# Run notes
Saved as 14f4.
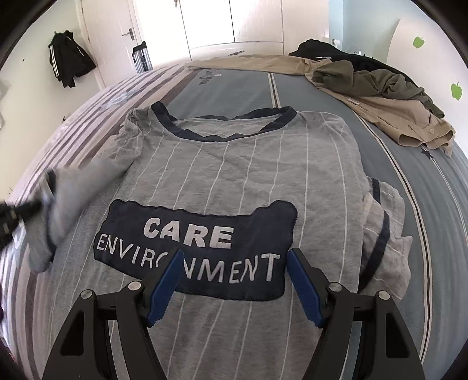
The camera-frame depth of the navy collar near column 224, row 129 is 253 millimeters.
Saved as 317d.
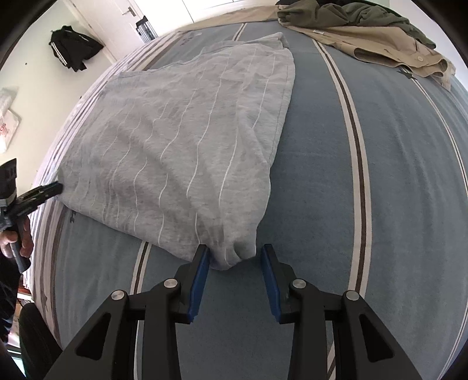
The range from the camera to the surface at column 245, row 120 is 144 millimeters.
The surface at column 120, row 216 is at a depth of 158 millimeters.
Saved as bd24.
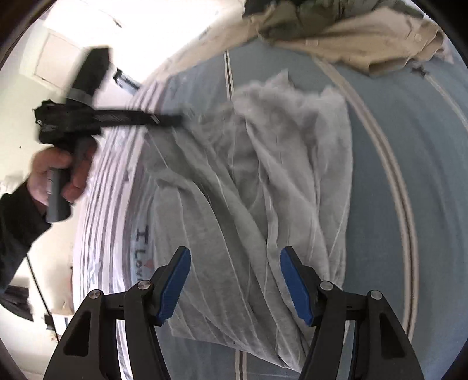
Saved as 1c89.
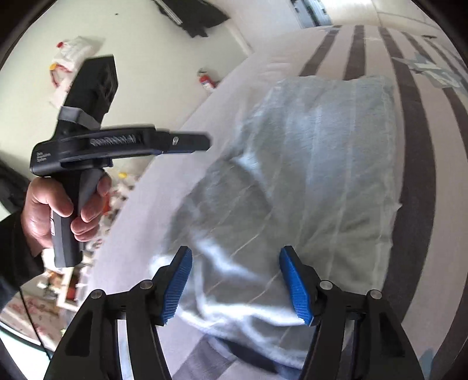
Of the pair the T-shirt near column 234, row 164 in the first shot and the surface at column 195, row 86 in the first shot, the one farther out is the surface at column 195, row 86 in the first shot.
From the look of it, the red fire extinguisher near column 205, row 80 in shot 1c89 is 1394 millimeters from the camera.
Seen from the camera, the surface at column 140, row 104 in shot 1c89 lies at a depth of 1215 millimeters.
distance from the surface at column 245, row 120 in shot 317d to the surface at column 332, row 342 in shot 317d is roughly 181 millimeters
